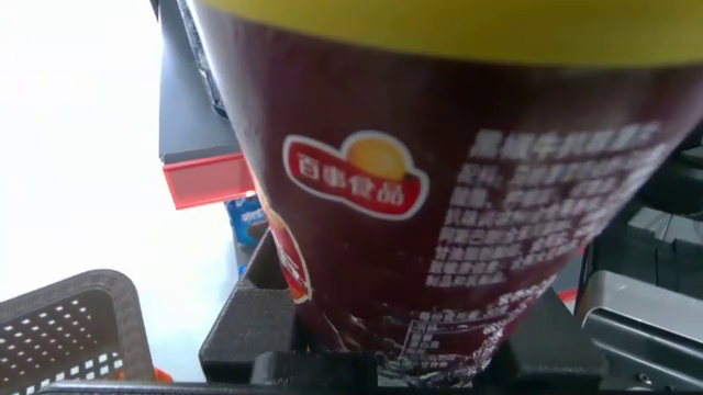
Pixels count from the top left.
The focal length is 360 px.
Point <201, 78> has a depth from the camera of 340 millimetres.
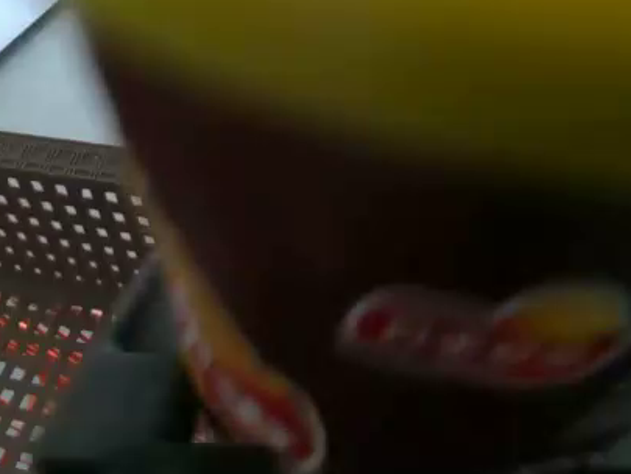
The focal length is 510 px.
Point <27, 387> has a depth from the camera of 221 millimetres.
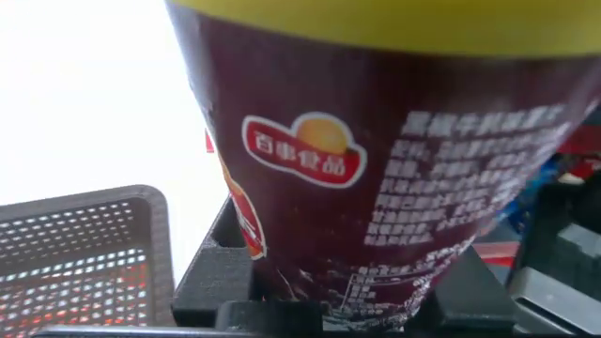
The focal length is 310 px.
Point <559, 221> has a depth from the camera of 436 millimetres.
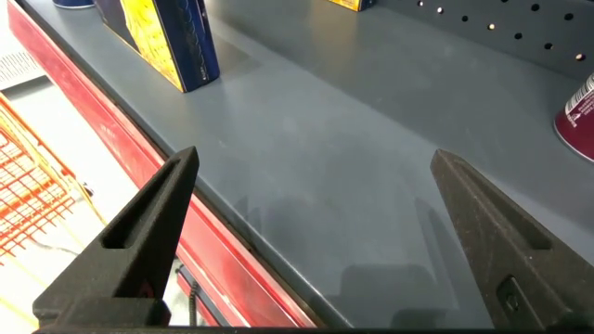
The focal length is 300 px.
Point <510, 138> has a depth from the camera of 250 millimetres.
